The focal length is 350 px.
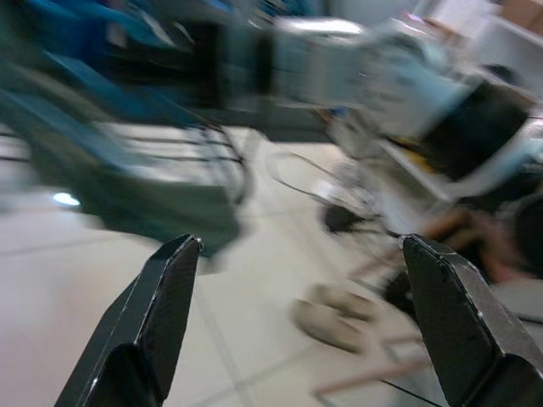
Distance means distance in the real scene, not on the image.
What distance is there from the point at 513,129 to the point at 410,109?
6.3 centimetres

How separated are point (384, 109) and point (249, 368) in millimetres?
835

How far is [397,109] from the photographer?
0.712ft

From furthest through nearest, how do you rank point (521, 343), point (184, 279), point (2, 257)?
point (2, 257) → point (184, 279) → point (521, 343)

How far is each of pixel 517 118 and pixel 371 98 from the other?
8.9 centimetres

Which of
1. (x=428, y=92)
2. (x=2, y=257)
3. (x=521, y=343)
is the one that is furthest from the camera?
(x=2, y=257)

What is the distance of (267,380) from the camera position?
2.881ft

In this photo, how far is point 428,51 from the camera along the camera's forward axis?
0.206 meters

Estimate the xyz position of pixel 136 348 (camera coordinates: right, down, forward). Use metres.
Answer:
(-0.026, 0.028, 0.066)

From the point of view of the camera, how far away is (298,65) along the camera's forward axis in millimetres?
224

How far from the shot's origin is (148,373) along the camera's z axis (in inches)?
2.64

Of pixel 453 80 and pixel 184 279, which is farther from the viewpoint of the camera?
pixel 453 80

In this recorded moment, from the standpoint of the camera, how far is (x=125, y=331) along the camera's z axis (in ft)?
0.220

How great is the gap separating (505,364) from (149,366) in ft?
0.225

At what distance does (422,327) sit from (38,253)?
3.317ft

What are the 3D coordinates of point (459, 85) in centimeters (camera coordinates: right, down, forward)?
(11.4, -7.2, 21.0)

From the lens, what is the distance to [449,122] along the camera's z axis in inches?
8.57

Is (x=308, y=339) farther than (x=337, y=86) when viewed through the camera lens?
Yes

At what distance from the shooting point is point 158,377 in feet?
0.225

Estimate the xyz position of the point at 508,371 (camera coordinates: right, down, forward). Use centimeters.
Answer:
(4.4, 3.2, 6.5)

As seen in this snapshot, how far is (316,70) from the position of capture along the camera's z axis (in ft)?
0.736

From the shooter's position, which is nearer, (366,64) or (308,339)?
(366,64)

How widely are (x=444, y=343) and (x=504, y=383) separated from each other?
0.057ft
